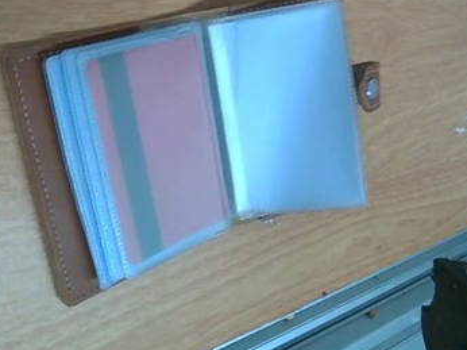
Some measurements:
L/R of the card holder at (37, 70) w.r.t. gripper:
left
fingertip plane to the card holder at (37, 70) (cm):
10.9
